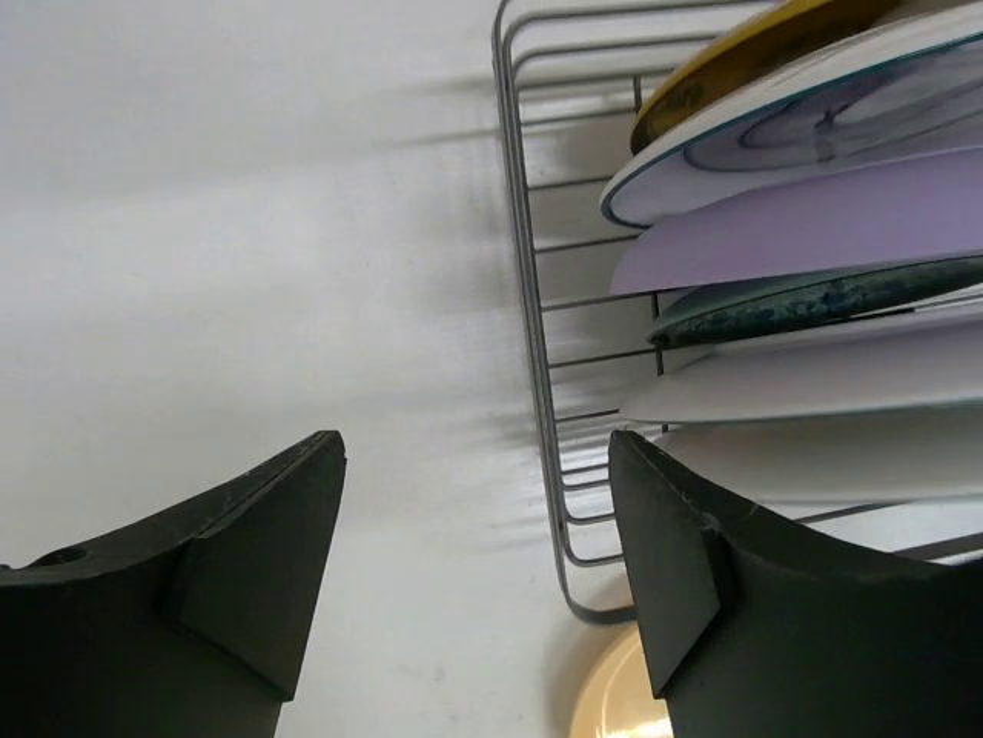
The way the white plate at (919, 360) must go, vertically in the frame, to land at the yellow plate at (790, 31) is up.
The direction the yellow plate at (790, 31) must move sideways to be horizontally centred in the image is left.
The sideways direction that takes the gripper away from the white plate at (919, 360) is left.
